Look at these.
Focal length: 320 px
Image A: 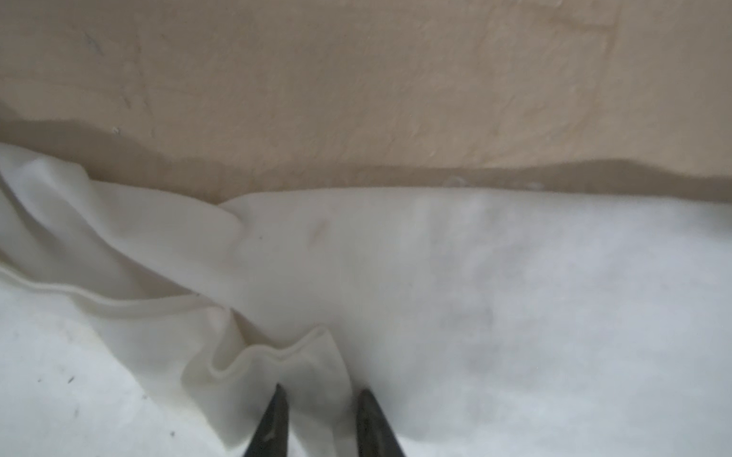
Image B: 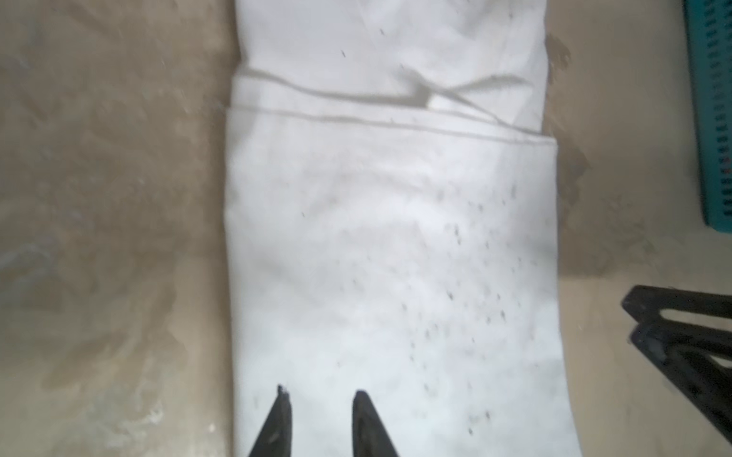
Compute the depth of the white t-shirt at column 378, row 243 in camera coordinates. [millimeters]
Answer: 166
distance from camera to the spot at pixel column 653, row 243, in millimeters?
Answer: 353
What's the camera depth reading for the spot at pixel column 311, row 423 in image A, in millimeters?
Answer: 91
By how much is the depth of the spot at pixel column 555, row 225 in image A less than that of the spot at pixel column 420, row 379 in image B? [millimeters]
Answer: 94
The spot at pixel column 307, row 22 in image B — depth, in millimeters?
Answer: 159
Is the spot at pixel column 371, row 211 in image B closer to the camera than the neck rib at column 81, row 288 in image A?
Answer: no
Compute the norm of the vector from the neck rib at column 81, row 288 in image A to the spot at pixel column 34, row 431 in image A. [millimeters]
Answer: 68
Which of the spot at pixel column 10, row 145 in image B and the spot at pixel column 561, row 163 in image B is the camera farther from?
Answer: spot at pixel column 561, row 163 in image B
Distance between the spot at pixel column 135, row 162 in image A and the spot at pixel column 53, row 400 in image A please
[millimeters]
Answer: 84
